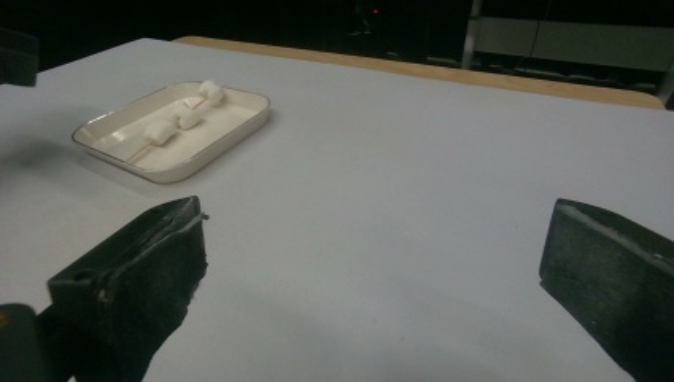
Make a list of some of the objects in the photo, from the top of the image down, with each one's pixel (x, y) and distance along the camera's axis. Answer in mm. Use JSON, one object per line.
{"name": "white marshmallow", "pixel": [210, 91], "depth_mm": 398}
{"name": "white marshmallow", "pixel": [177, 112], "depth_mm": 377}
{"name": "white marshmallow", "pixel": [191, 118], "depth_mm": 357}
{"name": "wooden skewer", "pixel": [161, 131], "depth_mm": 333}
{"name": "white marshmallow", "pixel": [158, 132], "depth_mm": 330}
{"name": "white rectangular tray", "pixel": [116, 137], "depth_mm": 352}

